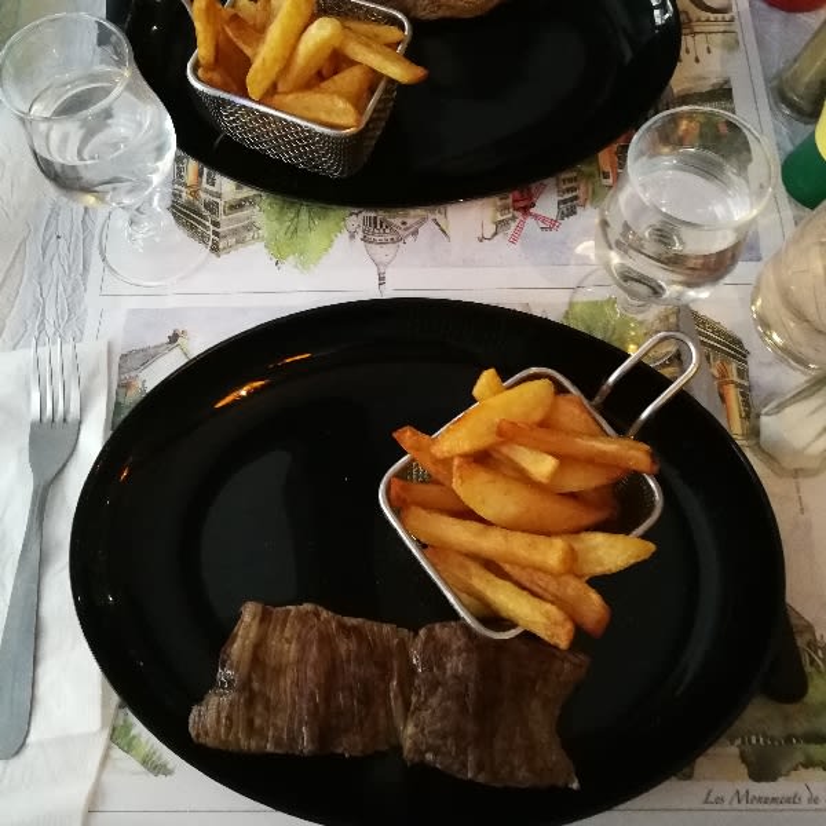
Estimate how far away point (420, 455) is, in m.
0.443
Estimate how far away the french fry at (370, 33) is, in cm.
53.9
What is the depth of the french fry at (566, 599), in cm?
42.3
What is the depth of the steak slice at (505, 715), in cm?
43.1
